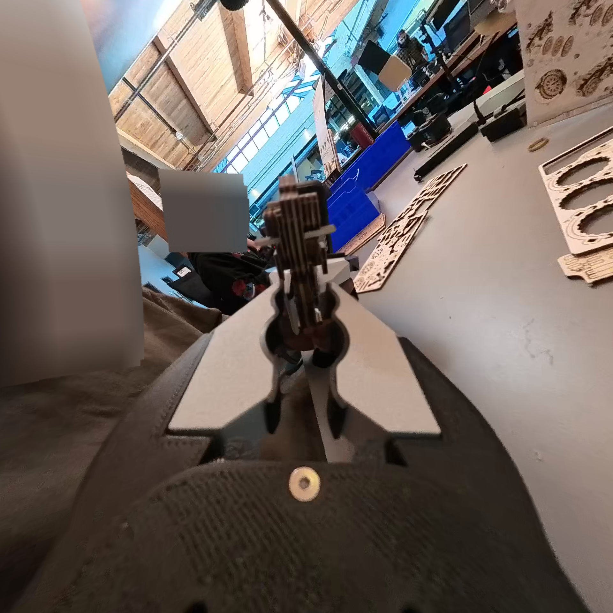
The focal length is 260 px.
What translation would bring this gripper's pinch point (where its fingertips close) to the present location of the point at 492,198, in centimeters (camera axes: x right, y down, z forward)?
(22.0, -11.3, 15.1)

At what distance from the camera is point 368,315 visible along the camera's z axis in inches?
4.11

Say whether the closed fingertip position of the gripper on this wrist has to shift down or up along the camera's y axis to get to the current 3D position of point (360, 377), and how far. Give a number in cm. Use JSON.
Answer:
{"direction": "down", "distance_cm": 3.6}

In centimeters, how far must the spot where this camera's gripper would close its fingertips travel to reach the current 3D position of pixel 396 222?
41.1

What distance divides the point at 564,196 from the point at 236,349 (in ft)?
0.952

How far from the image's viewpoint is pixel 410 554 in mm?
42

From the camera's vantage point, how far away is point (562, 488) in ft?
0.357

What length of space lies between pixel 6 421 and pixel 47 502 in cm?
5.8

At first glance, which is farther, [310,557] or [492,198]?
[492,198]

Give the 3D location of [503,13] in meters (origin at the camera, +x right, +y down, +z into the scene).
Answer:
(0.255, -0.379, 0.333)

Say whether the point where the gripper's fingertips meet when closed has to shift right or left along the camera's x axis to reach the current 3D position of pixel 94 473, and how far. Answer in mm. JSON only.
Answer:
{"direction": "left", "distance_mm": 45}

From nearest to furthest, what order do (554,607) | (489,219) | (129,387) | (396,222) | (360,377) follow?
(554,607), (360,377), (129,387), (489,219), (396,222)

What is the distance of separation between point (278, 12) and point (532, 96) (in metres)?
1.817

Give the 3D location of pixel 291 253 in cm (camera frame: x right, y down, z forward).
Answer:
(-0.7, -2.6, 12.4)

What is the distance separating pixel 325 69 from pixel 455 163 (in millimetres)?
1522

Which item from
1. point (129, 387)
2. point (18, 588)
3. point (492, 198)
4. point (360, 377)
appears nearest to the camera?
point (360, 377)

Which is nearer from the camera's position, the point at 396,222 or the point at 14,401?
the point at 14,401

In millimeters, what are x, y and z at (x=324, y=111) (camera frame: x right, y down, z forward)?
(87, -925, 1221)

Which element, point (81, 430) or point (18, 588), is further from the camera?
point (81, 430)

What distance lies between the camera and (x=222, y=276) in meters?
1.257

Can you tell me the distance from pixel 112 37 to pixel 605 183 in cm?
292.6

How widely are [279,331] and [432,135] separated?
0.845m

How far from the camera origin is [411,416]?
0.219 ft

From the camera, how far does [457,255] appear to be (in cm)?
27.8

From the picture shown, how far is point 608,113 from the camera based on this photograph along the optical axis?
0.253 meters

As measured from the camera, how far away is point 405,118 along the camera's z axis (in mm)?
2627

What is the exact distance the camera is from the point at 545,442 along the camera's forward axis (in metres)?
0.122
